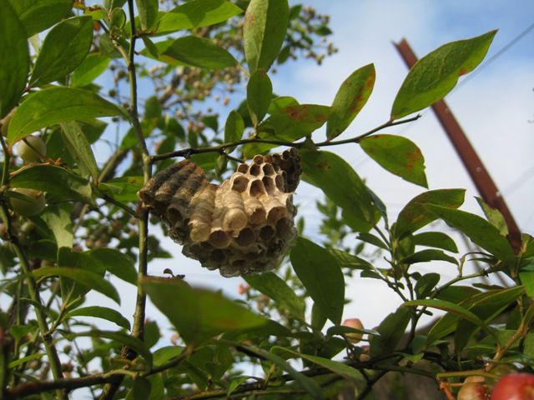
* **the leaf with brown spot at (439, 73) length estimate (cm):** 5
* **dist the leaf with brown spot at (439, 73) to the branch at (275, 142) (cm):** 7
